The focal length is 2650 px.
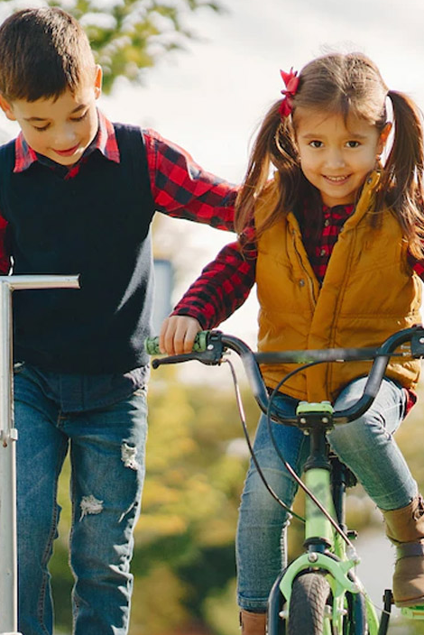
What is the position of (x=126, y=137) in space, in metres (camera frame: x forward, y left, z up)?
(8.13, 0.26, 0.55)

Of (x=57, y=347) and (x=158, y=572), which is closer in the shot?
(x=57, y=347)

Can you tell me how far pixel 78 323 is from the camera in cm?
791

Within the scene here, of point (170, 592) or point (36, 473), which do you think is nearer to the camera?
point (36, 473)

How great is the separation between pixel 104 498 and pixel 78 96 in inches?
48.7

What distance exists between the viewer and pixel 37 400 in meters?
7.84

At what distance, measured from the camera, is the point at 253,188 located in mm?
7733

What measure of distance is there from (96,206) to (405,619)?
155 cm

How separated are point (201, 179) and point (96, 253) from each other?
1.28 feet

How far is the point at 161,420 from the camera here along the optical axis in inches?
1465

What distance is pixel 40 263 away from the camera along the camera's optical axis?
795 cm

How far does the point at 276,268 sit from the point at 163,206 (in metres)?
0.76

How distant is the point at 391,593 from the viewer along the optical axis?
7237 mm

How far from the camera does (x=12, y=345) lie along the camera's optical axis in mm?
7114

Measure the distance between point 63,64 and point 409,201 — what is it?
3.40 feet

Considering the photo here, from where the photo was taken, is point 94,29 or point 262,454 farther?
point 94,29

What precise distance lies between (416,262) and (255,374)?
0.77m

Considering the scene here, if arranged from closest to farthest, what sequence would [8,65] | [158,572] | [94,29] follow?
[8,65] < [94,29] < [158,572]

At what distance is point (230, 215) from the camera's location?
7.95 metres

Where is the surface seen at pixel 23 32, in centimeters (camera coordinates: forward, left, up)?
(745, 53, 80)

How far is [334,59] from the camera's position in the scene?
763 cm

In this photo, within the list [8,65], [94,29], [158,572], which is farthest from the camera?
[158,572]

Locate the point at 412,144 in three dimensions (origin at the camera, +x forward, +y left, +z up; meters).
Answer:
(7.62, -0.58, 0.50)
